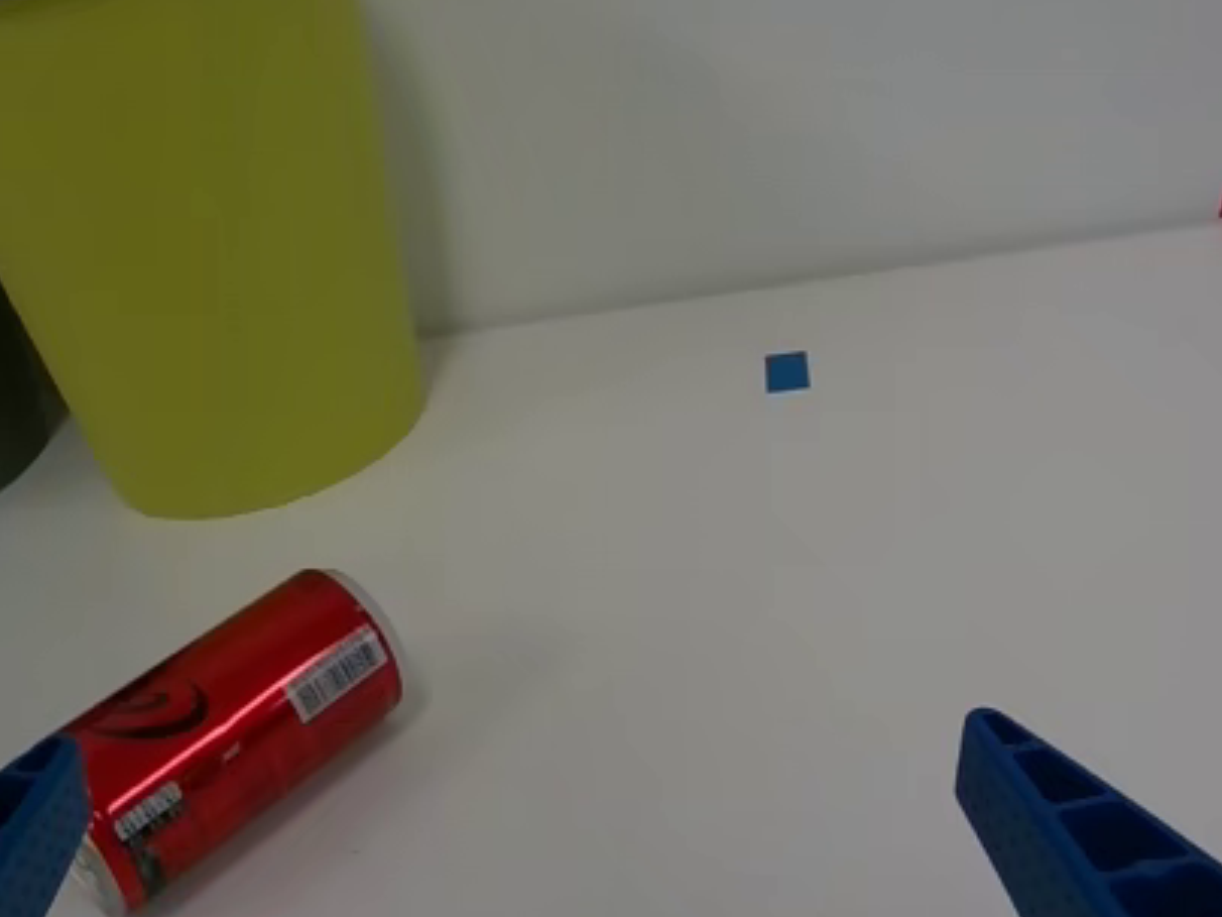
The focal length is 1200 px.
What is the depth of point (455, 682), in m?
0.389
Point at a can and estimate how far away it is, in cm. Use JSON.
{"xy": [164, 770], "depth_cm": 31.3}
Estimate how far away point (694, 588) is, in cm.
40.8
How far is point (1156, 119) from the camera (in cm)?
57.7
